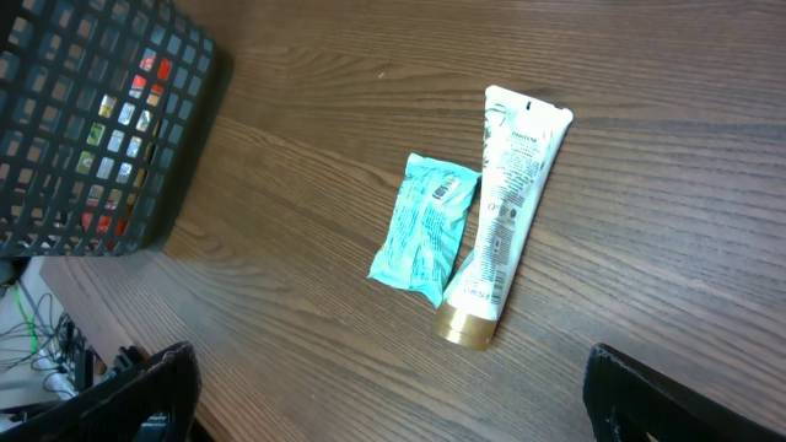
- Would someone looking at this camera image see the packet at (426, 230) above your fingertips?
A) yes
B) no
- A)
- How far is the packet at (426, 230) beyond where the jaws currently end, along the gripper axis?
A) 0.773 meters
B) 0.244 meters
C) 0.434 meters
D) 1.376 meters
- B)
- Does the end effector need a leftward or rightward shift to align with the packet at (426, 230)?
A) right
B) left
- A)
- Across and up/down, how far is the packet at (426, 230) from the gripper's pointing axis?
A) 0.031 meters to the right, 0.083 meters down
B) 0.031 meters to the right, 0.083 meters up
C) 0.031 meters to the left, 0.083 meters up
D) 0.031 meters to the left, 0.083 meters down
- A)
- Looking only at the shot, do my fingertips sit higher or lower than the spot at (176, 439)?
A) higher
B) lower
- A)
